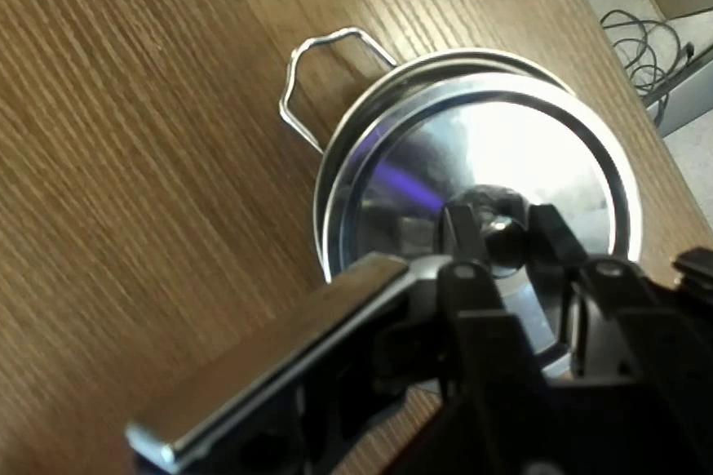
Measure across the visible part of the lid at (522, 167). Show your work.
Actual size ≈ 9.0 cm
Edge pixels: (334, 180), (627, 161)
Size in the image = √((627 - 334)² + (180 - 161)²) = 294 px
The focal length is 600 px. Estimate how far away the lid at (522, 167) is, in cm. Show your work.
Distance from the camera = focal length · actual size / size in the image = 600 · 9.0 / 294 = 18.4 cm
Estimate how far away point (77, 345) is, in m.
0.20
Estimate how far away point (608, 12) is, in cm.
106.1
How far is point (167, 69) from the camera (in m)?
0.20
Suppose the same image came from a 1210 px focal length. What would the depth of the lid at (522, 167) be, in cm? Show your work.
Distance from the camera = focal length · actual size / size in the image = 1210 · 9.0 / 294 = 37.0 cm
